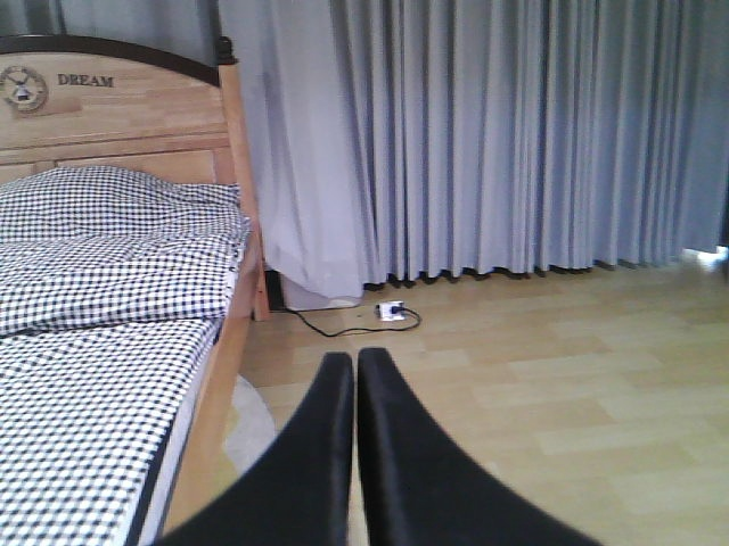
- depth from camera for the headboard at 108,108
[metres]
- Roughly 2.06m
- depth from camera for the power strip at 390,311
[metres]
- Roughly 2.35m
- depth from camera for the spot at pixel 449,207
[metres]
- Roughly 2.55m
- depth from camera for the spot at pixel 211,110
[metres]
- Roughly 2.11m
- depth from camera for the spot at pixel 526,172
[metres]
- Roughly 2.48m
- depth from camera for the spot at pixel 300,325
[metres]
- Roughly 2.30m
- Does the spot at pixel 657,394 appear closer to the camera than the spot at pixel 604,57 in this picture?
- Yes
